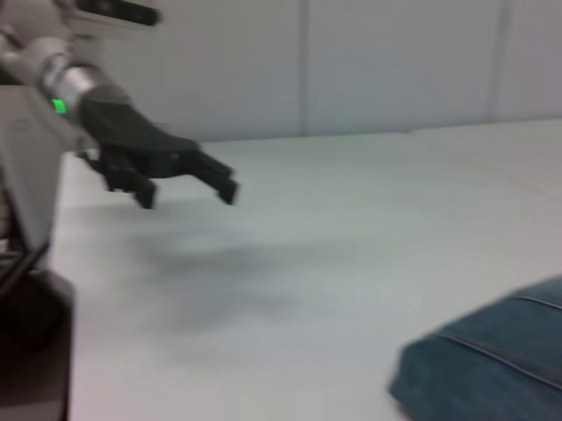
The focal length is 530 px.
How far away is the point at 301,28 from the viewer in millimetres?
876

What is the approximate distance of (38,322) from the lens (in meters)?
0.68

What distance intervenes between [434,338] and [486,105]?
81.1cm

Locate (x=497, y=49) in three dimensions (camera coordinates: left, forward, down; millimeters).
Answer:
(-386, 983, -298)

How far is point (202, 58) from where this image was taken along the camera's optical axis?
0.86 m

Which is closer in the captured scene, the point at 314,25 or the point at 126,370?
the point at 126,370

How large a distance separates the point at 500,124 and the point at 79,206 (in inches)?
32.03

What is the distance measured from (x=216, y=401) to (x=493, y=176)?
562 mm

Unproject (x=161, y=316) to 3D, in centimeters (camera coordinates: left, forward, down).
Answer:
(9.7, 41.2, 8.1)

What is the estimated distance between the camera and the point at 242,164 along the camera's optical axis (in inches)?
30.96

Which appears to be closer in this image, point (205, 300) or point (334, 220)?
point (205, 300)

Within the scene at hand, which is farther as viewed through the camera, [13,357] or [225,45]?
[225,45]

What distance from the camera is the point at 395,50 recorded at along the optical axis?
0.93 meters

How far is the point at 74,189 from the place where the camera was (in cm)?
67.9

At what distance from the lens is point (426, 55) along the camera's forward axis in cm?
95.2

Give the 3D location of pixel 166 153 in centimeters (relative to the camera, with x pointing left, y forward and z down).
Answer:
(8.8, 39.0, -4.3)

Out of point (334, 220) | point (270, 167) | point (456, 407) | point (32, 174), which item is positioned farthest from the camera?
point (32, 174)

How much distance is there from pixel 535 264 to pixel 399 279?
137mm

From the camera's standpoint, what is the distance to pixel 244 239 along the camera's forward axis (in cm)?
54.5

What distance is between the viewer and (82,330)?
395 millimetres

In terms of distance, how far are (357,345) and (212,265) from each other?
0.553 feet

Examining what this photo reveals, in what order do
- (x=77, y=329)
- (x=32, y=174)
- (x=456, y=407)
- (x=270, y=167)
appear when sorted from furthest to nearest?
(x=32, y=174), (x=270, y=167), (x=77, y=329), (x=456, y=407)

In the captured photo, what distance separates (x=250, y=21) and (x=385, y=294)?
0.57 meters
